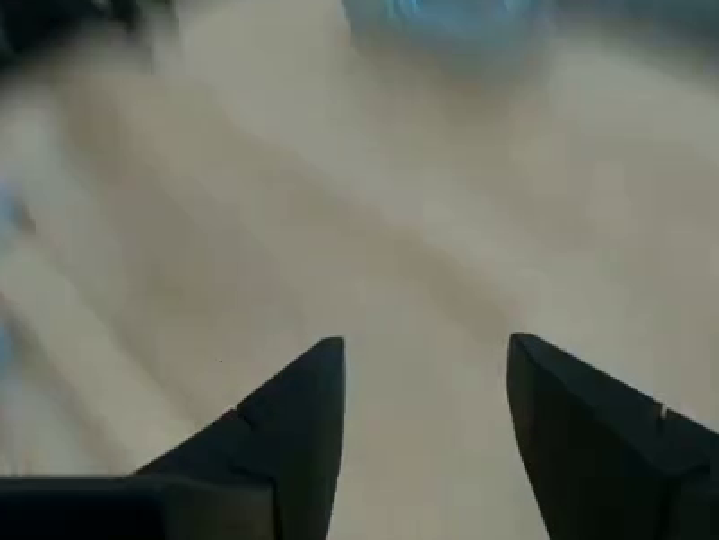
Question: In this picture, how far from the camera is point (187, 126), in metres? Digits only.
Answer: 0.483

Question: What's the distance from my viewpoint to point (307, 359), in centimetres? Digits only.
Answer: 9.3

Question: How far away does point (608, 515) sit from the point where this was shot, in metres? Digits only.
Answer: 0.070

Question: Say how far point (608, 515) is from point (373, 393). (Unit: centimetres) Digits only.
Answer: 27.2

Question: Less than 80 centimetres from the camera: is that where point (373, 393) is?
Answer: yep

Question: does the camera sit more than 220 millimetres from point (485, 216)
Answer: yep

